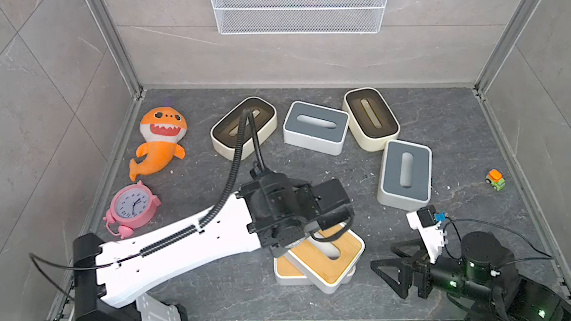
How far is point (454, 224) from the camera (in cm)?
64.6
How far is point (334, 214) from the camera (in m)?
0.50
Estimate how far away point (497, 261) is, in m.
0.53
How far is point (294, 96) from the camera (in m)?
1.21
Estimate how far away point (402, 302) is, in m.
0.81
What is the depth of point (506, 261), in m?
0.53
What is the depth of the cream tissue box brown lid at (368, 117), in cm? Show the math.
Endpoints: (348, 130), (388, 104)
Actual span ≈ 14.6 cm
Span in the image = sqrt((388 - 348)^2 + (130 - 104)^2) = 48 px
Focal length ≈ 360 px
Distance from the camera = focal length * actual span / span in the image = 360 * 14.6 / 48 = 109.5 cm
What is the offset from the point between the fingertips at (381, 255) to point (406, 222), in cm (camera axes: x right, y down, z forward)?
3.3, -7.9, -5.1
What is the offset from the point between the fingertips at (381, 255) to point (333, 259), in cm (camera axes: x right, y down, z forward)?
-9.1, 2.6, 4.5
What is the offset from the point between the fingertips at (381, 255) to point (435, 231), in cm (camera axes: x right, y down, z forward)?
7.9, -6.8, -6.7
